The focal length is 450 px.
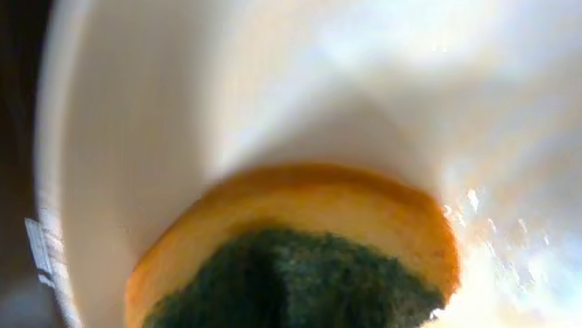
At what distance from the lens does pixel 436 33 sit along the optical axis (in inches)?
2.59

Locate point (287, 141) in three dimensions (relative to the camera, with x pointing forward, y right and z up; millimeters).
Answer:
(84, -1, 4)

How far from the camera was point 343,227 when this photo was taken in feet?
0.26

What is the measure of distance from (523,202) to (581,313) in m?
0.03

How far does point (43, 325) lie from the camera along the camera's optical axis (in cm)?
11.1

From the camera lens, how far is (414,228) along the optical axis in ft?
0.27

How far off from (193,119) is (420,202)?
45mm

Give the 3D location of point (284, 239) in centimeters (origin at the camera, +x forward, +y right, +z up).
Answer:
(8.1, -0.1, -1.4)

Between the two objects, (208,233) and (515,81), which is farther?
(208,233)

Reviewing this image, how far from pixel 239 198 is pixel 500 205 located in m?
0.05

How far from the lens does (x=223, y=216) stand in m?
0.09

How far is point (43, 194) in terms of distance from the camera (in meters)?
0.09

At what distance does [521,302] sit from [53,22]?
0.10 m

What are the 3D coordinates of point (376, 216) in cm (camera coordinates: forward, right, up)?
(8.1, 1.6, -1.0)

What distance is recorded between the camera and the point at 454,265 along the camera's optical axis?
0.08 metres

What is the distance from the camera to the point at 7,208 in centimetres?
9.7

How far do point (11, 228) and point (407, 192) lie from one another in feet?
0.28

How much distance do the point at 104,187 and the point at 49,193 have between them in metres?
0.01

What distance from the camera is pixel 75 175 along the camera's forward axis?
90mm
